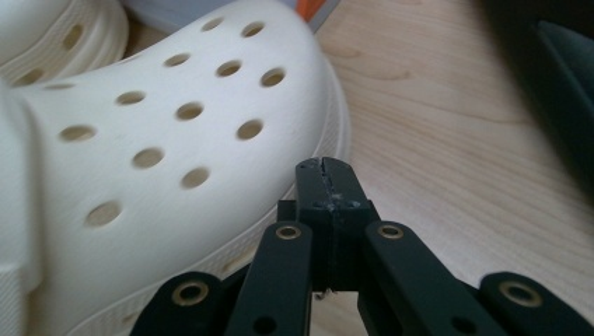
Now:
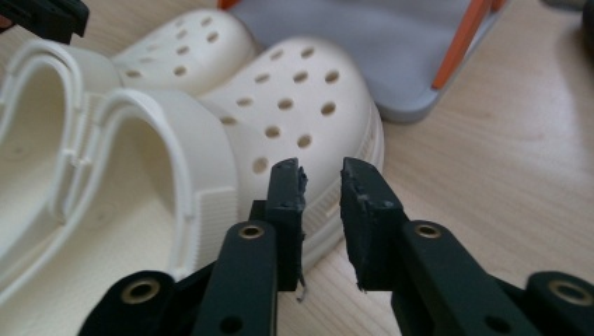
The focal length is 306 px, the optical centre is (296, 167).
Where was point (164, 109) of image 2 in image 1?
out of view
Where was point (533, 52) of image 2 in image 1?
out of view
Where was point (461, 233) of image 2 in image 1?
hidden
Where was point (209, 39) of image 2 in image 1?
out of view
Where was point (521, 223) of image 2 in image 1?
[373, 173]
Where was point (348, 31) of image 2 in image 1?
out of view
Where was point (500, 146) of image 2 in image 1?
[365, 88]
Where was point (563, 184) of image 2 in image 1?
[421, 126]
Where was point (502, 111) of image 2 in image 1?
[373, 49]
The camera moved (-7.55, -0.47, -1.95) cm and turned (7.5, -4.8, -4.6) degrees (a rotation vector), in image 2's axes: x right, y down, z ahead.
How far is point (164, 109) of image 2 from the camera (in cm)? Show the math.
Match in image 1: out of view, so can't triangulate
Depth by eye: about 11.0 cm
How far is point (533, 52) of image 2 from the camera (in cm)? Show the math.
Match in image 1: out of view, so can't triangulate
Depth by eye: about 23.6 cm
